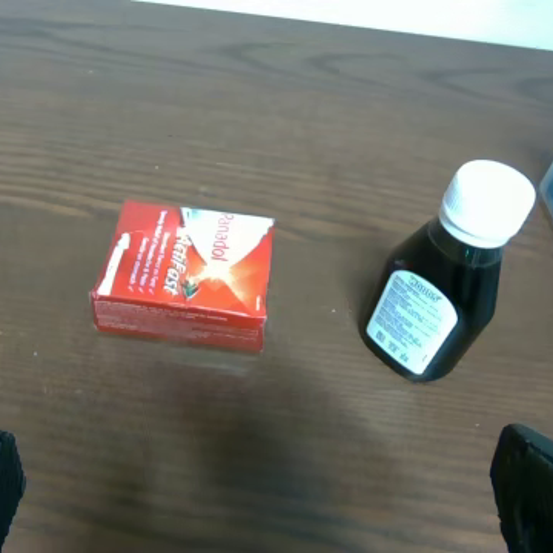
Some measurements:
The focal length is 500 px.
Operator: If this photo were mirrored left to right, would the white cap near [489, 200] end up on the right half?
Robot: no
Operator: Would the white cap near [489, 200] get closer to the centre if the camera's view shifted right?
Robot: yes
